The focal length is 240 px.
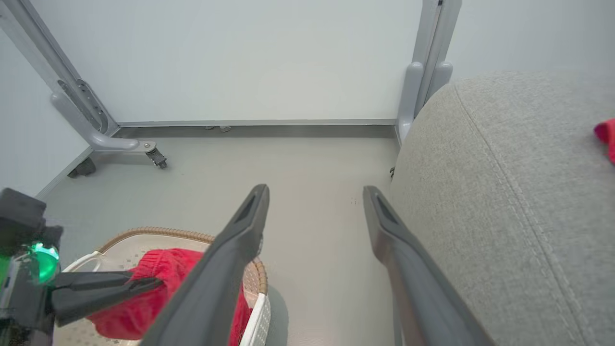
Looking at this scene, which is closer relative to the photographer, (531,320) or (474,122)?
(531,320)

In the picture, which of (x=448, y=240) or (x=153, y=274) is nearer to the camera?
(x=448, y=240)

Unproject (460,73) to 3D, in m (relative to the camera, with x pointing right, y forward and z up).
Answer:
(0.375, 0.565, 0.241)

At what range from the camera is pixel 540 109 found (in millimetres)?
203

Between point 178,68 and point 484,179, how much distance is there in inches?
28.73

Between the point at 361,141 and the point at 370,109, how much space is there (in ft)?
0.357

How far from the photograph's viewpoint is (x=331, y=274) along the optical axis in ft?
1.504

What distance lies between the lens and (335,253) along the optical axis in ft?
1.601

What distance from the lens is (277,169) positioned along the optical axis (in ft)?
2.231

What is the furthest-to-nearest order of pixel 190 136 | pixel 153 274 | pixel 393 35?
pixel 190 136, pixel 393 35, pixel 153 274

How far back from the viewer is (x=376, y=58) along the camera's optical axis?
0.566 metres

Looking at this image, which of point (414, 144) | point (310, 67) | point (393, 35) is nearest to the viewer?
point (414, 144)

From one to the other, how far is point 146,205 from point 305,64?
0.564 m

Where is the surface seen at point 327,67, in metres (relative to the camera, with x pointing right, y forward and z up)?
(0.052, 0.594, 0.267)

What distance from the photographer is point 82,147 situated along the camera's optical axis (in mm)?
673

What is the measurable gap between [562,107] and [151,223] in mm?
754

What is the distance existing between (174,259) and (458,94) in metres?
0.373

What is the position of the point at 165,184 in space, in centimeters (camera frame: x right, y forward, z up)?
(-41.3, 68.2, -3.5)

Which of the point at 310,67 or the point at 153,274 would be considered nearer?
the point at 153,274

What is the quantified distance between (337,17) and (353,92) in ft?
0.603

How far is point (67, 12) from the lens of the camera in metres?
0.555

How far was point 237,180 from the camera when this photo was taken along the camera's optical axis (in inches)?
26.13

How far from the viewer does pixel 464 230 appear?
0.187 metres
